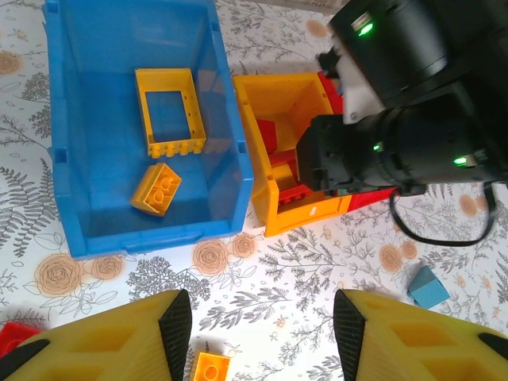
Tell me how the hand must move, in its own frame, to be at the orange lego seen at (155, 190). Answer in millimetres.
107 mm left, 68 mm down, 218 mm forward
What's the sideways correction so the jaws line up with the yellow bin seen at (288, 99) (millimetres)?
39 mm right
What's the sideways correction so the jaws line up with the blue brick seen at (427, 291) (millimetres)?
228 mm right
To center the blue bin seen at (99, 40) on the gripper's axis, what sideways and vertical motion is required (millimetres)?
168 mm left, 74 mm up
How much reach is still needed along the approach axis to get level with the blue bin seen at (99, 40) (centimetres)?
approx. 28.9 cm
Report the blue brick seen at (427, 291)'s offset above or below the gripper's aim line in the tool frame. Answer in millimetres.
231 mm down
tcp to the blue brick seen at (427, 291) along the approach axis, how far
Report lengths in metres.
approx. 0.244 m
